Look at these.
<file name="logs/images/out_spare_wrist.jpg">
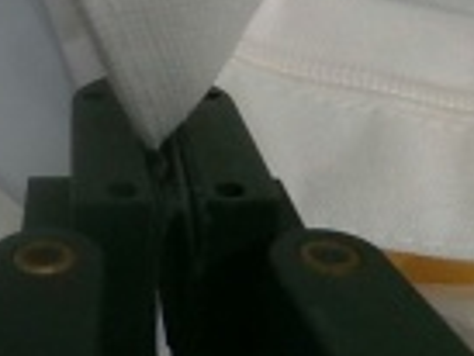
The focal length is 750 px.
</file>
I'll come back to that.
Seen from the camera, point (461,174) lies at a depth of 19 centimeters.
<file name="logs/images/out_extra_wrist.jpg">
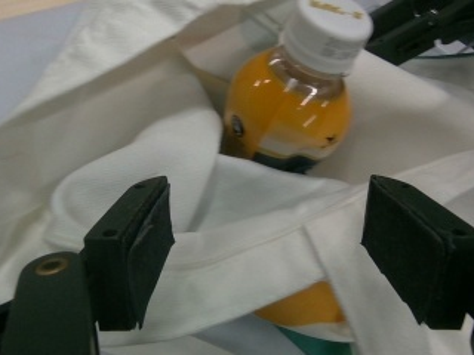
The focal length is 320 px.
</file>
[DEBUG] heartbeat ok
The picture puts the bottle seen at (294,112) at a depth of 13 centimeters.
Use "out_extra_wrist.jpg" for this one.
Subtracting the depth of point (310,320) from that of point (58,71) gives -6 centimeters.
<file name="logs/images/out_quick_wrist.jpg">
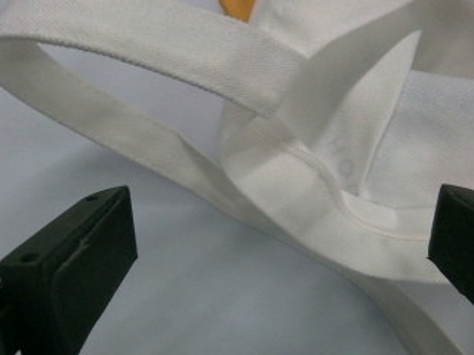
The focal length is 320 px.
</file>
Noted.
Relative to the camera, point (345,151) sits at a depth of 15 centimeters.
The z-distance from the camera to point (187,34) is 10 centimeters.
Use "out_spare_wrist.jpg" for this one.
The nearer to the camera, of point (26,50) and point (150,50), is point (150,50).
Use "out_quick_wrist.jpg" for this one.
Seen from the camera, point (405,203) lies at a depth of 15 centimeters.
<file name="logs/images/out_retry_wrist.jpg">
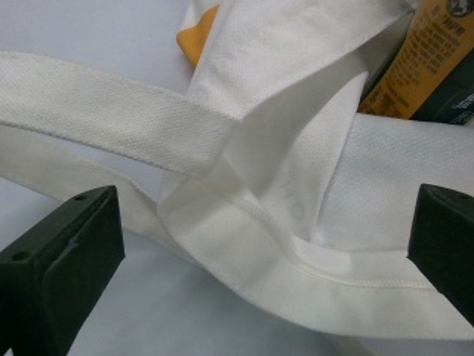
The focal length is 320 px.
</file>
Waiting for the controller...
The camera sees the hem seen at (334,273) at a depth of 14 centimeters.
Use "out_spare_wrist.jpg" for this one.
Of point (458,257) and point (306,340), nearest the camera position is point (306,340).
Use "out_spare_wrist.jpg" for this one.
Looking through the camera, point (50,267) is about 7 centimeters away.
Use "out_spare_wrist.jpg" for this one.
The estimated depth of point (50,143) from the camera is 20 centimeters.
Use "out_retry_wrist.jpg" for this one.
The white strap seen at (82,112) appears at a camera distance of 9 centimeters.
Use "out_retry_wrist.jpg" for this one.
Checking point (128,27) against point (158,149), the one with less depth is point (158,149).
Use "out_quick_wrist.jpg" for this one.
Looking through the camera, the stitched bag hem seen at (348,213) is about 14 centimeters away.
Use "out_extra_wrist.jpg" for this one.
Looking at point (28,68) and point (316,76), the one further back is point (28,68).
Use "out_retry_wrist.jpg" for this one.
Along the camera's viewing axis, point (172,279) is 17 centimeters out.
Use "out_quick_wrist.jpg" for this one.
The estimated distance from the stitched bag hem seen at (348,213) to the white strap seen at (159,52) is 10 centimeters.
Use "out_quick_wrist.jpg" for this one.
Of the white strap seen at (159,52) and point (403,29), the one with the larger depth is point (403,29).
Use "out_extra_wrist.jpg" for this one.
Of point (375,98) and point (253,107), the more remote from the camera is point (375,98).
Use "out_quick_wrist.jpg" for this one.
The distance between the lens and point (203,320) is 15 centimeters.
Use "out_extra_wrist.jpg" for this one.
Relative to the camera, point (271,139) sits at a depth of 14 centimeters.
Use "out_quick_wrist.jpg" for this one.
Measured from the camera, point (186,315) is 15 centimeters away.
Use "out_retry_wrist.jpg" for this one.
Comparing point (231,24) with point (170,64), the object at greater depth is point (170,64).
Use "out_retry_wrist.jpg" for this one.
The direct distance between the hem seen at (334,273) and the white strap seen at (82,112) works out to 12 centimeters.
